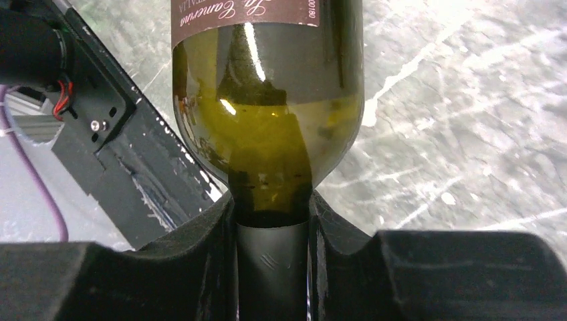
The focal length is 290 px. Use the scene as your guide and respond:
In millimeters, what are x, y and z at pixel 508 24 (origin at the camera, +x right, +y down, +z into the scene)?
(131, -81, 172)

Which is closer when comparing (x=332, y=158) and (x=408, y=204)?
(x=332, y=158)

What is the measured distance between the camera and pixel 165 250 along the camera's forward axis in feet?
0.228

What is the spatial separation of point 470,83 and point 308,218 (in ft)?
0.465

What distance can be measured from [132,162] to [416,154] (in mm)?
246

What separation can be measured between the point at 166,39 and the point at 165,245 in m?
0.223

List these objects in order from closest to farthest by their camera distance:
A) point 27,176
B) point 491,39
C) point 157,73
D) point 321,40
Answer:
point 321,40 < point 491,39 < point 157,73 < point 27,176

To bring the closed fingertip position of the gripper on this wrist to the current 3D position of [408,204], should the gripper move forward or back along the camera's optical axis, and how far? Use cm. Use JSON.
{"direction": "forward", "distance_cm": 5.5}

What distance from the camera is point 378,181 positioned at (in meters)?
0.208

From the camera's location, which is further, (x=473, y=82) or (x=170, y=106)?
(x=170, y=106)

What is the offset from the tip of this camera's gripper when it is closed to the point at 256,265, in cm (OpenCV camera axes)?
(-0.7, 2.4, -3.5)

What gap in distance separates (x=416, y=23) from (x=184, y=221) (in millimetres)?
242

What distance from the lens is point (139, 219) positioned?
0.911 feet

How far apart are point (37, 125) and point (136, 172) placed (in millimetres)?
137

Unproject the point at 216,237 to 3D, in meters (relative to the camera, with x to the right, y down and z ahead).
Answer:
(-0.022, 0.024, 0.088)

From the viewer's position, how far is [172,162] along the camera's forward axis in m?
0.261

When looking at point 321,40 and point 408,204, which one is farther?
point 408,204

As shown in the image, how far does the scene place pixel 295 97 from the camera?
100 mm

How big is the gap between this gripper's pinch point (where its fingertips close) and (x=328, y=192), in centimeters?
8.1

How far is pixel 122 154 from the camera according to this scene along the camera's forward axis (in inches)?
10.83

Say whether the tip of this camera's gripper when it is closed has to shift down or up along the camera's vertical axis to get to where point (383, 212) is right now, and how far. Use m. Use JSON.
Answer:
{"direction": "down", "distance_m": 0.020}

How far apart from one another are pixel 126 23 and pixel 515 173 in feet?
1.067

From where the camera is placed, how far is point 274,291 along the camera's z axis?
4.51 inches

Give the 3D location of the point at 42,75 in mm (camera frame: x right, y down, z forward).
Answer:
(-217, -74, 253)

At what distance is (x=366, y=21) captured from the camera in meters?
0.195

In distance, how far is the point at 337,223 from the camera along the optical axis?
0.095 m

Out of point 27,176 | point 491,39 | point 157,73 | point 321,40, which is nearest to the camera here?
point 321,40
